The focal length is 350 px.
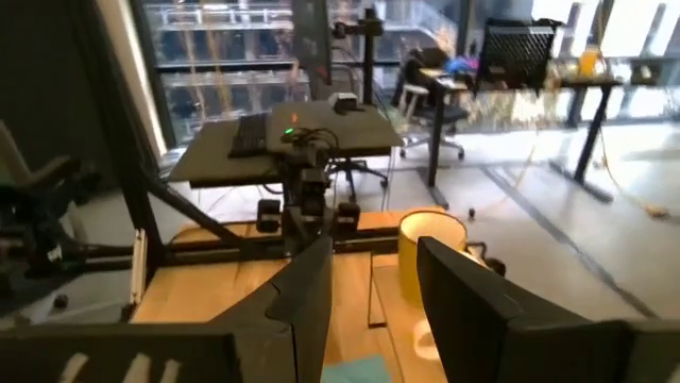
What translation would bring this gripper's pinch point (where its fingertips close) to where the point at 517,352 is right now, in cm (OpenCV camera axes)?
(1.7, 0.8, -5.3)

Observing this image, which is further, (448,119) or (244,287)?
(448,119)

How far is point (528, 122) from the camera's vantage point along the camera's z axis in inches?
162.74

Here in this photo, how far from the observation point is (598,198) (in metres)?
2.916

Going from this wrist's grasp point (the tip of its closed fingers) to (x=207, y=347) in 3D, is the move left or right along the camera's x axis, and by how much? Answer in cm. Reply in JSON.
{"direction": "left", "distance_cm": 2.4}

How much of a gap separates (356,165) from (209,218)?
2.382m

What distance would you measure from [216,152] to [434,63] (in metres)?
2.900

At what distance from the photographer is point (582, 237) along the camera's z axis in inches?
94.46

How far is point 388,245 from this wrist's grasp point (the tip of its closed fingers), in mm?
796

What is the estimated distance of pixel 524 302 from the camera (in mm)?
65

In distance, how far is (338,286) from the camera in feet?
2.538

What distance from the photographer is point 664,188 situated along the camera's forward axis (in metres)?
3.019

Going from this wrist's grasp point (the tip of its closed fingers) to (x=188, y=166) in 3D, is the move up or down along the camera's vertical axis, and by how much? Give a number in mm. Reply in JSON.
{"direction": "up", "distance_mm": 110}

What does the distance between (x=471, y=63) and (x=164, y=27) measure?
3.077 m

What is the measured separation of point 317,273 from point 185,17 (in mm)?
4221

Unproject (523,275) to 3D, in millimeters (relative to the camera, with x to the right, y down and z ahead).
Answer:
(1067, 499, 2068)

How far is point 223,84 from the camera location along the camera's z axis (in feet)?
12.570

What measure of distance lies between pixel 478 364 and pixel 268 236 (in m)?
0.882

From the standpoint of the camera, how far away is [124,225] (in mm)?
2582

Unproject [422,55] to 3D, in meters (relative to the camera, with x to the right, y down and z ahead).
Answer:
(0.791, -1.428, 3.589)

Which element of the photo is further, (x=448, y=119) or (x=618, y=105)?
(x=618, y=105)

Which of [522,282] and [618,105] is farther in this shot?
[618,105]

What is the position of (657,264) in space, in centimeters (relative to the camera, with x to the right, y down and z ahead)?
(194.9, 45.1, 213.9)

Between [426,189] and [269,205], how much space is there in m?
2.543

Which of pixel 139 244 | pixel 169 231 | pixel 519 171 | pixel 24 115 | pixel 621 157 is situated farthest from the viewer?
pixel 621 157

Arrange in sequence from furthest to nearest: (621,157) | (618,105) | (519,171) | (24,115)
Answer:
(618,105)
(621,157)
(519,171)
(24,115)

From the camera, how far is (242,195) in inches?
112.70
